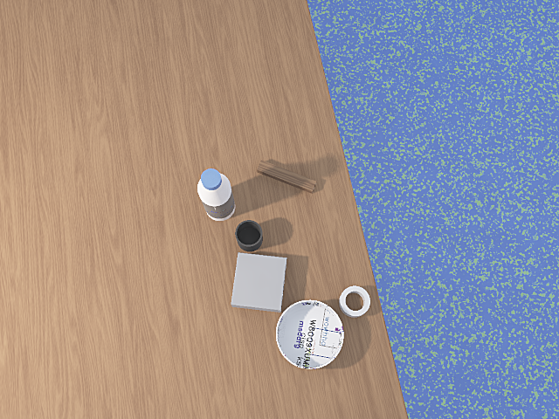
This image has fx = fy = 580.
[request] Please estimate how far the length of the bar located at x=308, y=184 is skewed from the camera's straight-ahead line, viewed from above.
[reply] Approx. 68°.
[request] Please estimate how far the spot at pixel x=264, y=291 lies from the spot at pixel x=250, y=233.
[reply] Approx. 108 millimeters.
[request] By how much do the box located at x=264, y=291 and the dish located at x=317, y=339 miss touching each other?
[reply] Approx. 5 millimeters.
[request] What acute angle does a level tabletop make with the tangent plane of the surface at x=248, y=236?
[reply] Approx. 0°.
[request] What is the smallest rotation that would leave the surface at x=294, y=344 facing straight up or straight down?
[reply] Approx. 0°.
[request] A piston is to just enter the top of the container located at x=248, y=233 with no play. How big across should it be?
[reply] Approx. 39 millimeters.
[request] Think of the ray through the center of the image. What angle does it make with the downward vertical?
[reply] Approx. 17°.
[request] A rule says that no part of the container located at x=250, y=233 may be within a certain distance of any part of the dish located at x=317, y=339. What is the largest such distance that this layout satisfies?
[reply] Approx. 113 millimeters.
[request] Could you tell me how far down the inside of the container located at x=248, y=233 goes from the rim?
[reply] Approx. 35 millimeters.
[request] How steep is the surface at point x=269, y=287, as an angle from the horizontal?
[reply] Approx. 0°.
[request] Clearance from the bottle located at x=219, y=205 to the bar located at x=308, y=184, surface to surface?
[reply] Approx. 63 millimeters.
